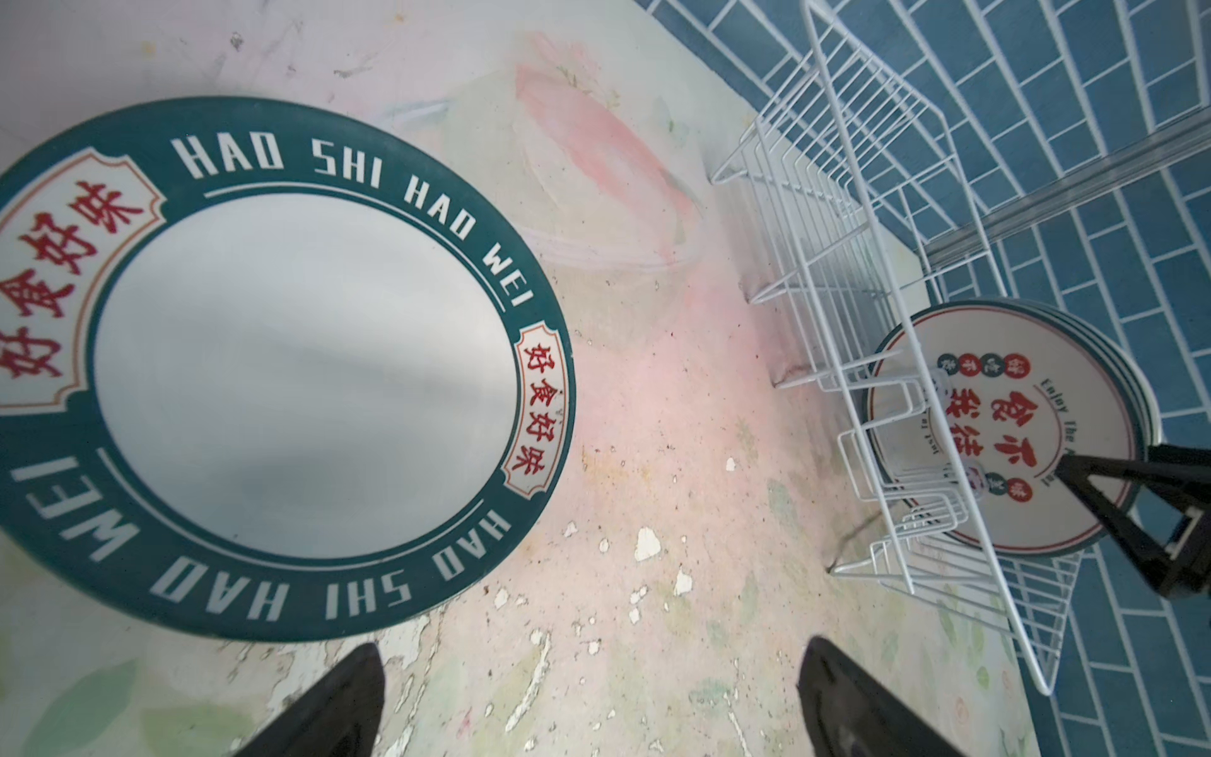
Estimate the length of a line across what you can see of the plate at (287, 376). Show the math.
True span ≈ 17.6 cm
Edge pixels: (287, 103), (287, 640)
Span in the image = 640 − 103 = 537 px
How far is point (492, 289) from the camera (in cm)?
20.1
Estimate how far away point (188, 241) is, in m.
0.145
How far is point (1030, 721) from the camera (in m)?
0.570
